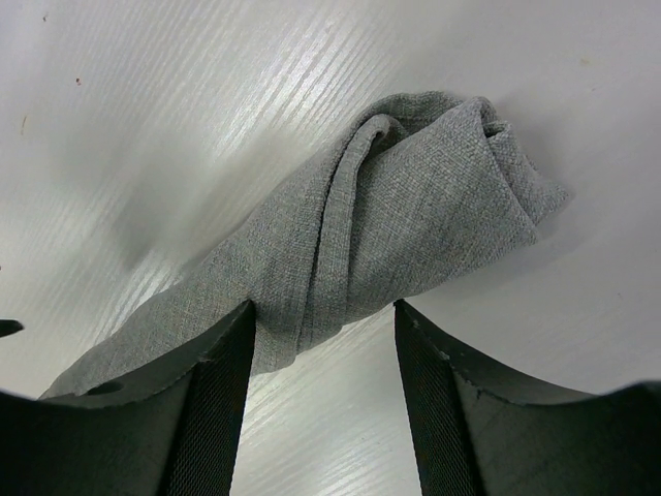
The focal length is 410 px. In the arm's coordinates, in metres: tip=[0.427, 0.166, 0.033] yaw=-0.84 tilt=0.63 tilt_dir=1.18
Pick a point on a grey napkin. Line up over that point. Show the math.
Grey napkin: pixel (426, 191)
Spot straight below the gripper: (323, 305)
Error right in the image ≈ 0.034 m
Error up in the image ≈ 0.044 m
Image right, in the arm's axes = (cos(yaw), sin(yaw)) = (cos(-0.84), sin(-0.84)) = (0.667, -0.745)
Image up, in the arm's axes = (-sin(yaw), cos(yaw)) = (0.745, 0.667)
Move = error right × image right + error up × image up = 0.034 × (0.667, -0.745) + 0.044 × (0.745, 0.667) = (0.055, 0.004) m
Target = tip + move = (0.427, 0.166) + (0.055, 0.004) = (0.482, 0.170) m
Length of the move = √(0.055² + 0.004²) = 0.055 m
Lined up before the move (within 0.02 m)? 0.055 ≥ 0.02, so no
